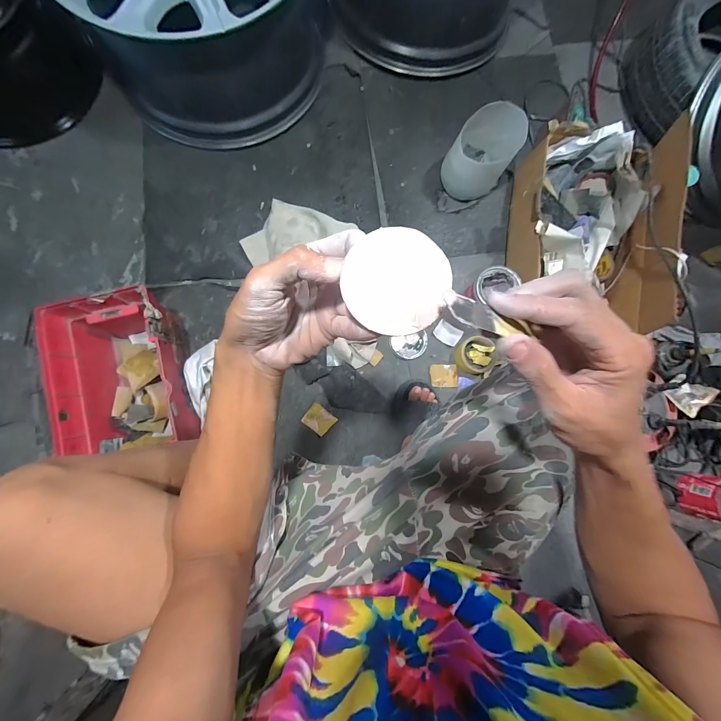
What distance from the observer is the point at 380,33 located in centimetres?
83.1

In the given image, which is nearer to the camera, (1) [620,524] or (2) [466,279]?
(1) [620,524]

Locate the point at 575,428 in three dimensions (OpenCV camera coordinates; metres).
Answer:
(0.140, 0.044, 0.197)

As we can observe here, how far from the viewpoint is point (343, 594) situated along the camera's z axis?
316mm

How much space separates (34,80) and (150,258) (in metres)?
0.50

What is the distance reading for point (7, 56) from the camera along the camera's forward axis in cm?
68.7

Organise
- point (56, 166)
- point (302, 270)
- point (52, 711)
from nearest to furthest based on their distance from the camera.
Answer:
point (302, 270)
point (52, 711)
point (56, 166)

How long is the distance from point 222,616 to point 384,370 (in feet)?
1.90

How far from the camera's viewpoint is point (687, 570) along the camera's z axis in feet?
0.82

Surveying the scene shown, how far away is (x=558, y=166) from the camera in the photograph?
0.75 meters

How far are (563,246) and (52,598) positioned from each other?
972 mm

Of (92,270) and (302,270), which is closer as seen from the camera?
(302,270)

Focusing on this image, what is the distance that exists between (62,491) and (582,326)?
434mm

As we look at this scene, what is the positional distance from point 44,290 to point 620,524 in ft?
3.79

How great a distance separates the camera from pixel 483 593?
1.050 ft

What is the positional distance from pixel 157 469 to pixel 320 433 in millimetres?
388

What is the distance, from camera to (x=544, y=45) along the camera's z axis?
3.109 feet

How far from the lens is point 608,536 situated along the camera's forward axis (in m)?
0.27

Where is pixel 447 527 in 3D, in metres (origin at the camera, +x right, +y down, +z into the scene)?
(0.095, 0.183, 0.331)

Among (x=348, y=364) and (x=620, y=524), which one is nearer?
(x=620, y=524)

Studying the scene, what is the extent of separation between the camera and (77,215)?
77.1cm

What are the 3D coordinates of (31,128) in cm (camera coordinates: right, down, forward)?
(-84.7, -59.8, 78.2)

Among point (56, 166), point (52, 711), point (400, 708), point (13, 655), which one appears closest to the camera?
point (400, 708)
